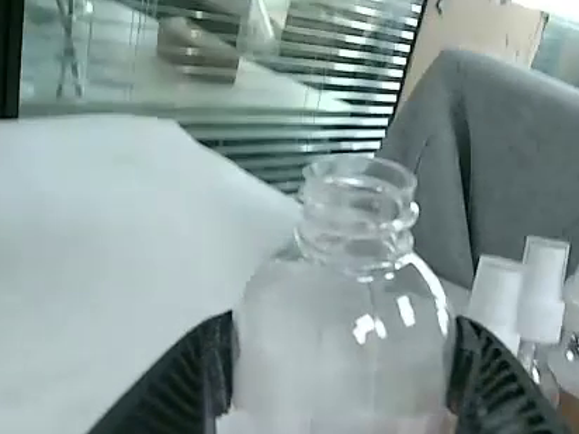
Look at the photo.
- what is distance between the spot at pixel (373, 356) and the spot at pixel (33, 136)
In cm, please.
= 59.6
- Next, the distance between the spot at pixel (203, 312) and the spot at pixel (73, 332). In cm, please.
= 8.1
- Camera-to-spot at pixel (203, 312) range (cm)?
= 42.2
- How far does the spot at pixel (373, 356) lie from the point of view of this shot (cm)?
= 11.5
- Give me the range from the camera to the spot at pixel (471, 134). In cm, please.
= 47.7
